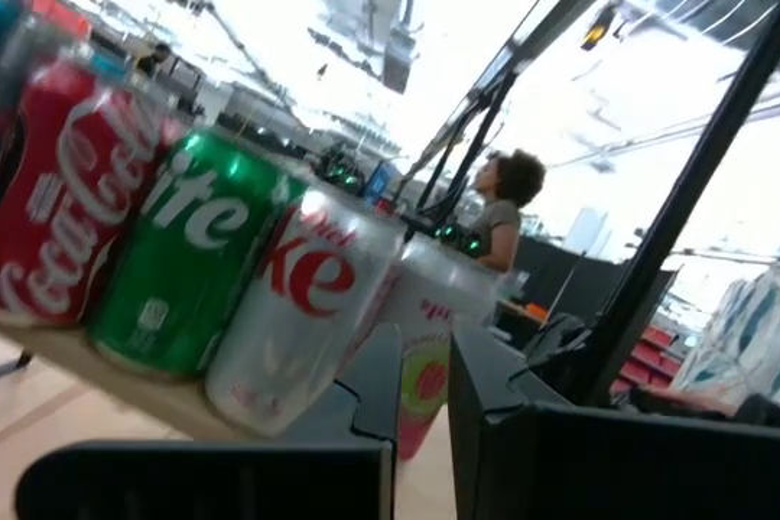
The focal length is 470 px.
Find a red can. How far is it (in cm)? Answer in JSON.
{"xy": [71, 181], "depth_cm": 20.3}
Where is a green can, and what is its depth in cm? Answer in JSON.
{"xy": [218, 197], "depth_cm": 21.1}
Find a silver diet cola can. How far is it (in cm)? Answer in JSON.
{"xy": [331, 253], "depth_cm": 20.9}
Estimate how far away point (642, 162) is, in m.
4.40
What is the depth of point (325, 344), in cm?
21.8
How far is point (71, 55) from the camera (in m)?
0.20
